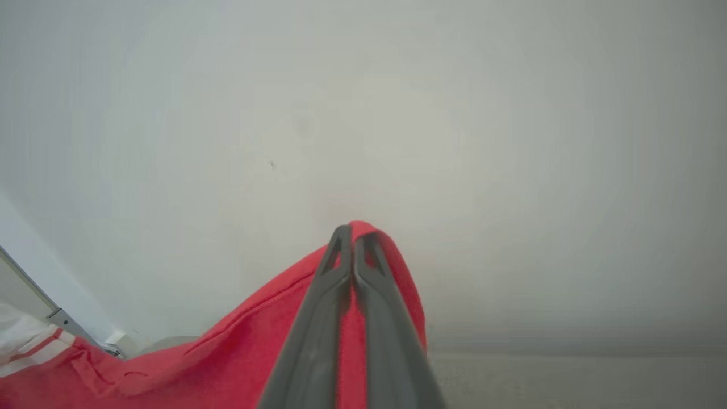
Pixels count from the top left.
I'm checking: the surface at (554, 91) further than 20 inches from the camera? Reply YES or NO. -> NO
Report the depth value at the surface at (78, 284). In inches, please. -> It's roughly 34.6 inches from the lens.
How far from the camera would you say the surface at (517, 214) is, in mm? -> It's 323 millimeters away.
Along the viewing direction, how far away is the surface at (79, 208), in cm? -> 67.2 centimeters, roughly.
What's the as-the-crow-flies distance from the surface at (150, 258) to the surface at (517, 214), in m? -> Looks like 0.770 meters.
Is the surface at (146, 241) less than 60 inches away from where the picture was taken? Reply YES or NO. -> YES
